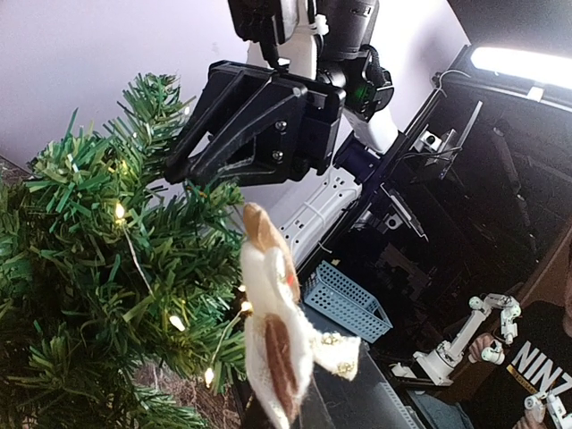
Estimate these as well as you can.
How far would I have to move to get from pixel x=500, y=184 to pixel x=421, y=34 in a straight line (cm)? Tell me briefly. Straight-line distance, pixel x=500, y=184 to pixel x=421, y=34: 414.6 centimetres.
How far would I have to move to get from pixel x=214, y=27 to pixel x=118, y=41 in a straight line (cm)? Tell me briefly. Straight-line distance, pixel x=214, y=27 to pixel x=118, y=41: 19.4 centimetres.
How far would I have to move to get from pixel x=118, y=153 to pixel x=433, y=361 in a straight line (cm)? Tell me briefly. Straight-line distance, pixel x=118, y=153 to pixel x=433, y=361: 108.6 centimetres.
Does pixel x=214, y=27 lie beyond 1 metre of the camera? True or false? false
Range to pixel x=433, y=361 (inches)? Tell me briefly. Pixel x=433, y=361 lies at roughly 34.3 inches from the camera.
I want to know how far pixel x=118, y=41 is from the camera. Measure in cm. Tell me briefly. The distance from the camera to pixel x=118, y=41 is 47.2 centimetres.
